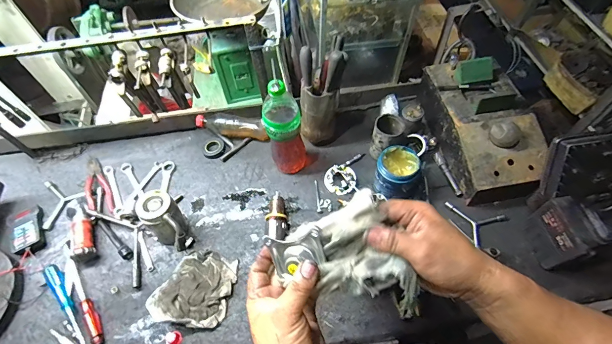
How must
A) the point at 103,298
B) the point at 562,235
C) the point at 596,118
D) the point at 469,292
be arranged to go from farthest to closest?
the point at 596,118
the point at 103,298
the point at 562,235
the point at 469,292

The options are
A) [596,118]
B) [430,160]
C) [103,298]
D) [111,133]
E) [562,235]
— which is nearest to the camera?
[562,235]

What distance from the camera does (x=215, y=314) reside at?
0.679m

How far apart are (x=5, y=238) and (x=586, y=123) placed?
2007mm

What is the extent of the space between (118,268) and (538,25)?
212.7 centimetres

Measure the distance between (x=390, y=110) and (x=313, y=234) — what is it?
609mm

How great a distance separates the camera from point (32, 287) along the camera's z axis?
2.330 ft

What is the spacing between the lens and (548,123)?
166.9 cm

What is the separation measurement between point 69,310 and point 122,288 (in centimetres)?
9.8

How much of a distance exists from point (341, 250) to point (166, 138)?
0.714 metres

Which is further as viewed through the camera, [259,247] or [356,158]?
[356,158]

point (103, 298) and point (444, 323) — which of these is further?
point (103, 298)

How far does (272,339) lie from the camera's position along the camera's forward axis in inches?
13.50

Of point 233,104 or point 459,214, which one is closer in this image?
point 459,214

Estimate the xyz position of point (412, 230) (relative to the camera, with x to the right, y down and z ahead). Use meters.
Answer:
(0.116, 0.063, 0.365)

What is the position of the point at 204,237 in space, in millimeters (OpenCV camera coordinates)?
(-229, 149, 762)

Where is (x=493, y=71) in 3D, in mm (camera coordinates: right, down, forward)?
(452, -242, 809)

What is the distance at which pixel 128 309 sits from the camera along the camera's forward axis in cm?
69.7

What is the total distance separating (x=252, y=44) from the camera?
69.2cm

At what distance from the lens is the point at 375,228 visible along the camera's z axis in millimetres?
367

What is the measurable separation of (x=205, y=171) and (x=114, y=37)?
35.4 centimetres

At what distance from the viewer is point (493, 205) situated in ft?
2.517

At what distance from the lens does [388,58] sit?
101.1cm
